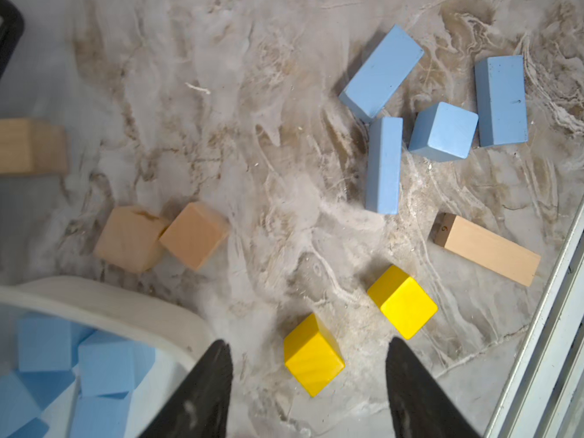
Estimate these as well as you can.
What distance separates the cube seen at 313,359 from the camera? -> That's 18.8 centimeters.
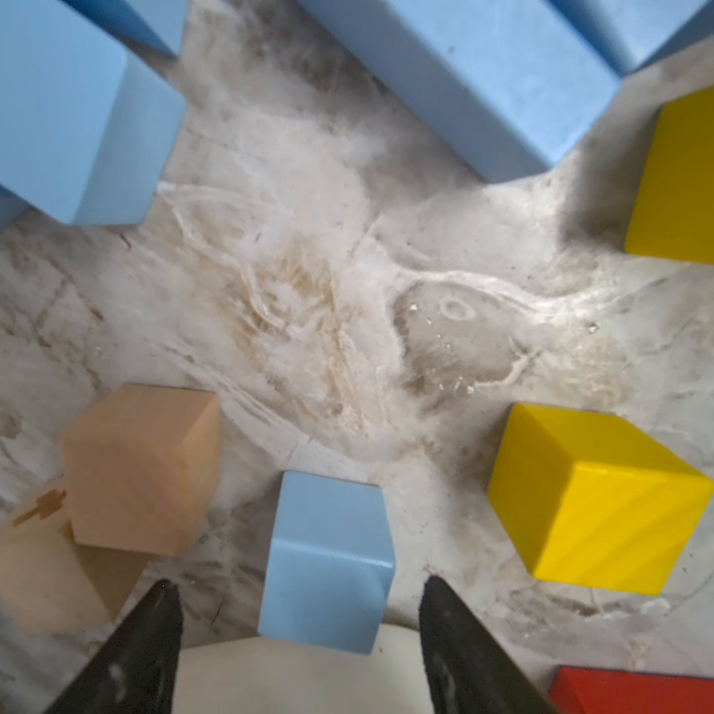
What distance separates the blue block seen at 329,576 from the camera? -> That's 9.2 centimeters.
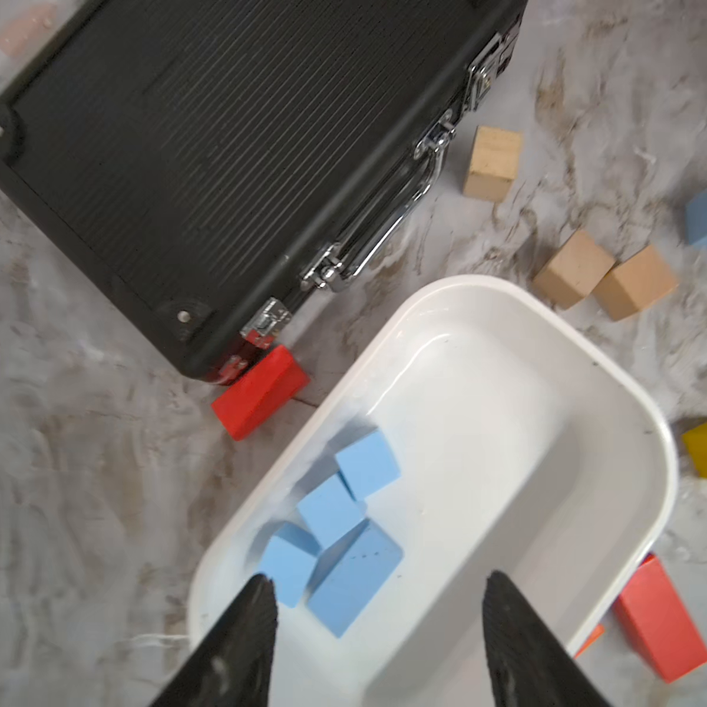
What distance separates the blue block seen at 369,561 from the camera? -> That's 23.9 centimeters.
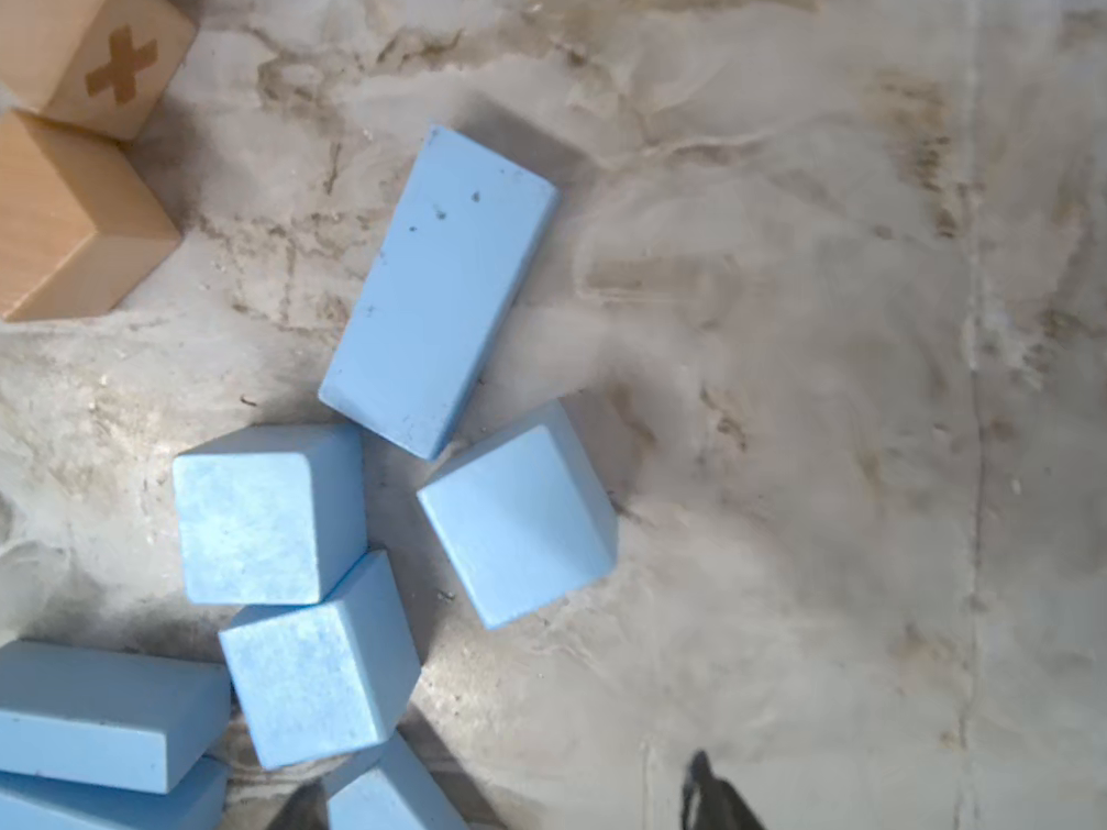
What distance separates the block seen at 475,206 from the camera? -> That's 15.1 centimeters.
